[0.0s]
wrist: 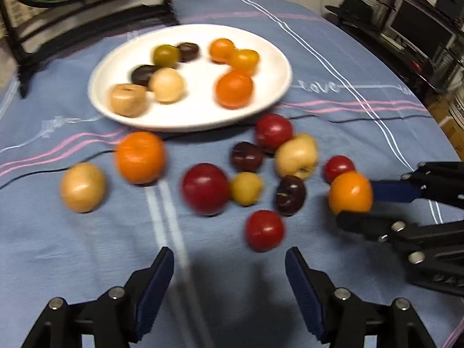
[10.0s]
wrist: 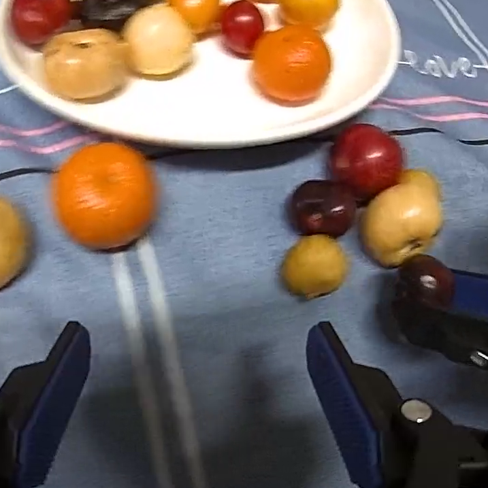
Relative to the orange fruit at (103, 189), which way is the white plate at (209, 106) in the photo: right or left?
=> Right.
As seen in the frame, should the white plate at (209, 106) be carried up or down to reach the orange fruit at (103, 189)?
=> Down.
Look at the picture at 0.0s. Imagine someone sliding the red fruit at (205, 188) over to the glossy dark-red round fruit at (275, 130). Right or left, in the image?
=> Right.
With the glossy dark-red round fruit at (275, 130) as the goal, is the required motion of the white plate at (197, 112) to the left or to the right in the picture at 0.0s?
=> Right.
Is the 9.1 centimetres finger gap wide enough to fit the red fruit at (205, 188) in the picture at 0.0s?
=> Yes.
